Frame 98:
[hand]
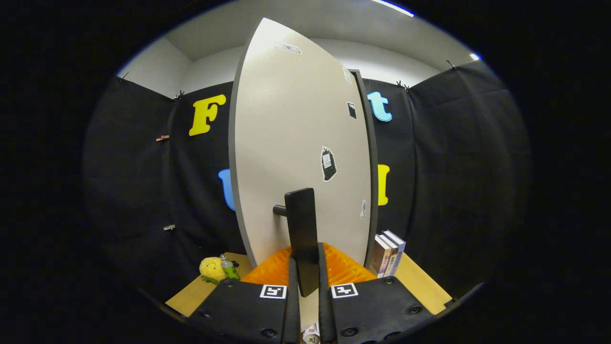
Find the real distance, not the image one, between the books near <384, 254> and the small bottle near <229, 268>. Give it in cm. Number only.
63.8
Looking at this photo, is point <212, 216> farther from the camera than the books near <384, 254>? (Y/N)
Y
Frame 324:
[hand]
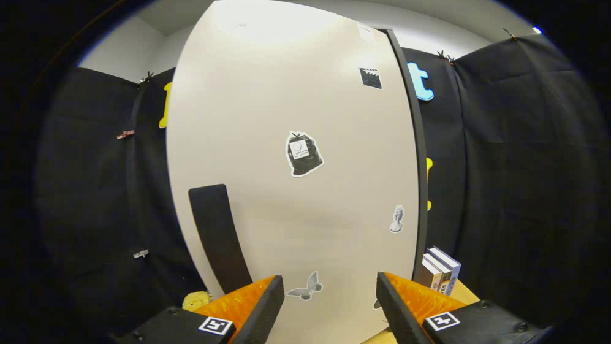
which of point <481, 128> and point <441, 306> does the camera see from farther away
point <481, 128>
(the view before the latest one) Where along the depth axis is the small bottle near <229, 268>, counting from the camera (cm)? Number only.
49.5
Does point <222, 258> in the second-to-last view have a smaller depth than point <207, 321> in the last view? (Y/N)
N
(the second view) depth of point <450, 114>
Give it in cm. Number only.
83.5
